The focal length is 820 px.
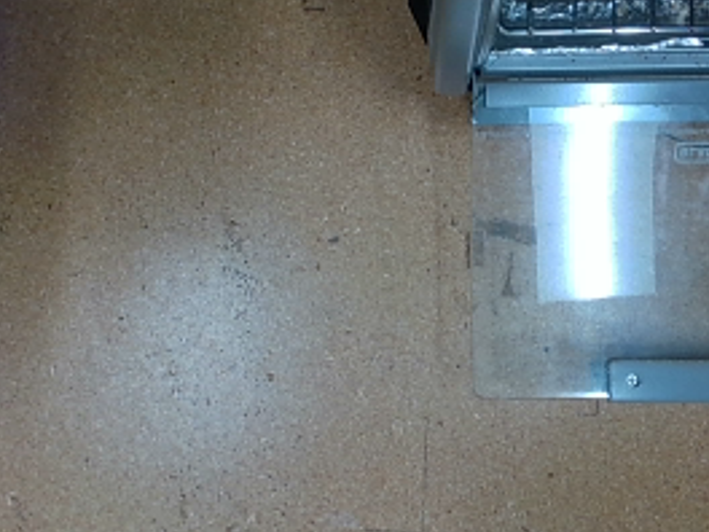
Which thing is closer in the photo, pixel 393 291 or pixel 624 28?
pixel 624 28

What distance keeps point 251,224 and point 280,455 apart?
0.481ft

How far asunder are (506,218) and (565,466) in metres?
0.16

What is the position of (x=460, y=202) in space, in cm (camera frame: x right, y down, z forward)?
(6.7, -4.0, 51.6)

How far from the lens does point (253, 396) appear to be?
52.0cm

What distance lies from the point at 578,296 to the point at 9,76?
38.4 centimetres

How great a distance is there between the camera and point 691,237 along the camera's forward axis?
1.671 ft

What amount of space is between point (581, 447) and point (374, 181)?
21.1cm

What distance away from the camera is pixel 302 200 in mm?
520

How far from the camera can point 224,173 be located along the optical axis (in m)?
0.52

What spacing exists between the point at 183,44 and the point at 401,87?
5.49 inches

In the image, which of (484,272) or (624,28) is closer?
(624,28)

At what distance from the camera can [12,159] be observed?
52.9 centimetres

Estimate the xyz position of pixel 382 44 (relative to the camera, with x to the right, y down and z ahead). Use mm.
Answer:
(18, -140, 520)

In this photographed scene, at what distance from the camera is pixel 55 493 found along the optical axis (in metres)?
0.53

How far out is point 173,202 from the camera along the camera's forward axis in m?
0.52

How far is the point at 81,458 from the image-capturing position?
52.5 centimetres

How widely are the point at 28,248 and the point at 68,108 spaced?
9.1 centimetres

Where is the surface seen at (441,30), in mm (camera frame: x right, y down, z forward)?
(39, -105, 368)

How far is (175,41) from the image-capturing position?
1.722 ft
